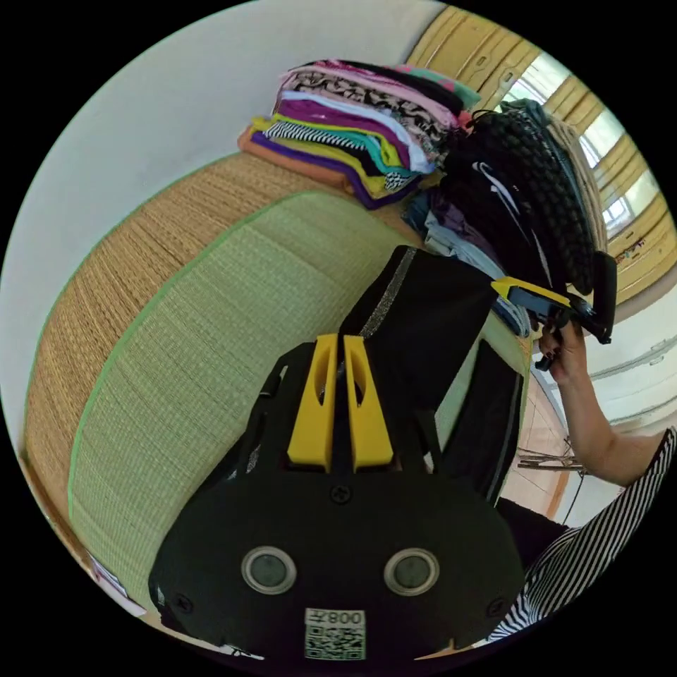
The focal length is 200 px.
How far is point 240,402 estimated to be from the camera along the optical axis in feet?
0.78

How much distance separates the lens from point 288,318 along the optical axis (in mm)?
294

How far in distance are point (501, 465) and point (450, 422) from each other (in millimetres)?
206

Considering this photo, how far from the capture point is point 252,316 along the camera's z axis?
27.8cm

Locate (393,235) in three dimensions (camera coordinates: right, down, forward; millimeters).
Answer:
(123, -264, 433)

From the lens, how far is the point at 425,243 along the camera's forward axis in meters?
0.44

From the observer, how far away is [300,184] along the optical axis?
1.329ft

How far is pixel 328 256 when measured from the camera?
35.3cm

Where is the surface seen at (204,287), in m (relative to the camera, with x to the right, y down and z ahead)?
(-0.221, -0.090, 0.265)

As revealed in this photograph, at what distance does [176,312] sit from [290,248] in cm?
22.5

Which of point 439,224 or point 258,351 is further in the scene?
point 439,224

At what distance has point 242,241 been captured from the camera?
0.31m

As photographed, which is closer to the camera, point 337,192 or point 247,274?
point 247,274

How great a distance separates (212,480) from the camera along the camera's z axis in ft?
0.63

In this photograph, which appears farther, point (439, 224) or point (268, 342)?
point (439, 224)

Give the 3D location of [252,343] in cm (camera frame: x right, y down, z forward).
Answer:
(-12.8, 0.0, 26.7)

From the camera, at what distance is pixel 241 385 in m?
0.24

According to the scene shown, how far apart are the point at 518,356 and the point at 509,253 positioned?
0.992 feet

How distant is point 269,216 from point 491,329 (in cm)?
60.0

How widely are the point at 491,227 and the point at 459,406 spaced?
413 mm

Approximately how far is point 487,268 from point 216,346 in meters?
0.60
